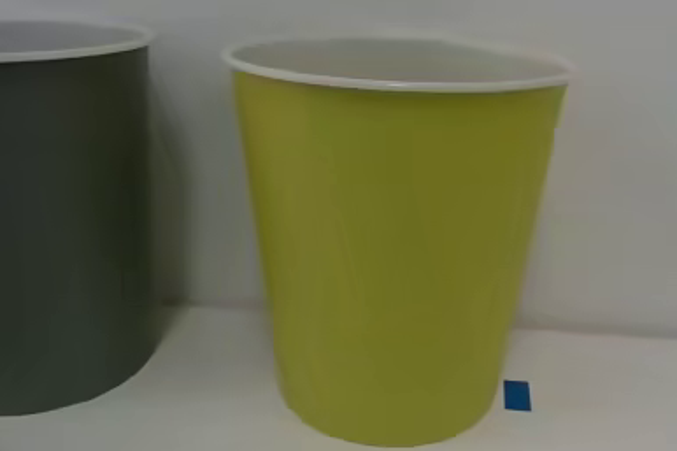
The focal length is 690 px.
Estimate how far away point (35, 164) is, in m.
0.38
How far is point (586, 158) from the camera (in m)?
0.54
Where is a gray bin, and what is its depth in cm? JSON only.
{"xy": [72, 290], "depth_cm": 43.4}
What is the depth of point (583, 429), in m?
0.48
